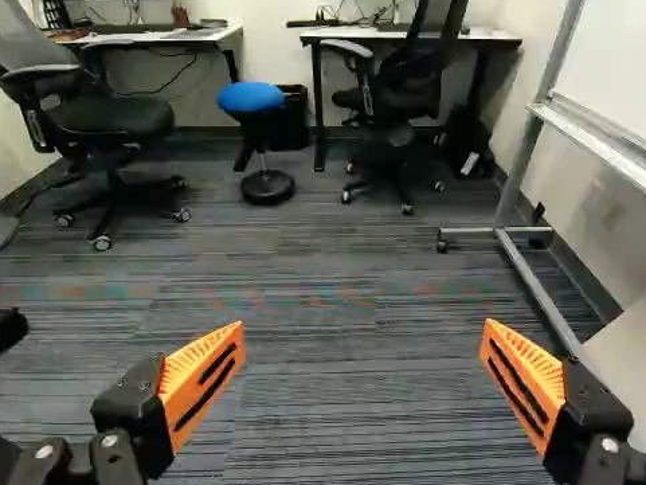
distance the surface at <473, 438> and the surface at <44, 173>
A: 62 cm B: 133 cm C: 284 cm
C
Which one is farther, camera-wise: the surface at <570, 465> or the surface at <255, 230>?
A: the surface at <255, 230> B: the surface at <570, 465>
A
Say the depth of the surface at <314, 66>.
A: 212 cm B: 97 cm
A
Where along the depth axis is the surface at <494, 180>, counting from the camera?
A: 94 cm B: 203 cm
B
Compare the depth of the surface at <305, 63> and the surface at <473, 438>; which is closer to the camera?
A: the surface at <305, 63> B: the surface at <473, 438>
B
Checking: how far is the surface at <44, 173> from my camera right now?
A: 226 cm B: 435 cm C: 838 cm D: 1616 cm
A
